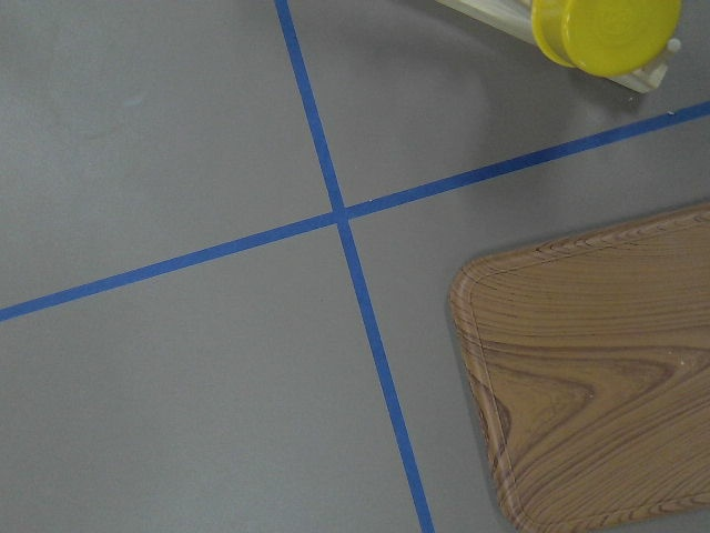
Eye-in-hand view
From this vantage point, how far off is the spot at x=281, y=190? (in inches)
16.6 inches.
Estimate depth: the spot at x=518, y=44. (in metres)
0.404 metres.
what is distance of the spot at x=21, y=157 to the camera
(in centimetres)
44.6 centimetres.
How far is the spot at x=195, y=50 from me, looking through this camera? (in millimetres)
430 millimetres.
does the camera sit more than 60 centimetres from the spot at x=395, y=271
No.
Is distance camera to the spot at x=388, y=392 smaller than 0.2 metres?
No.
